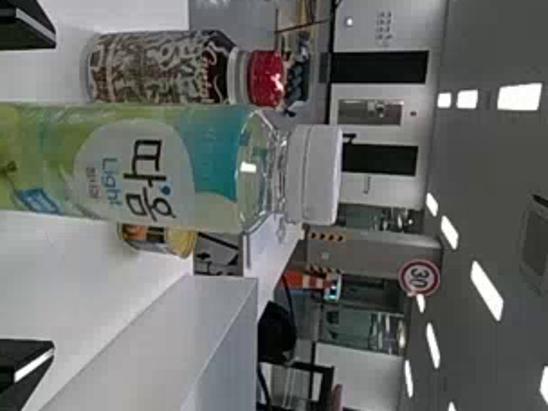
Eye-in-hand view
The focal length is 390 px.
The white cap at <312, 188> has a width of 20 mm.
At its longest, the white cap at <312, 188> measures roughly 39 mm.
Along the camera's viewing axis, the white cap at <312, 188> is 150 mm out.
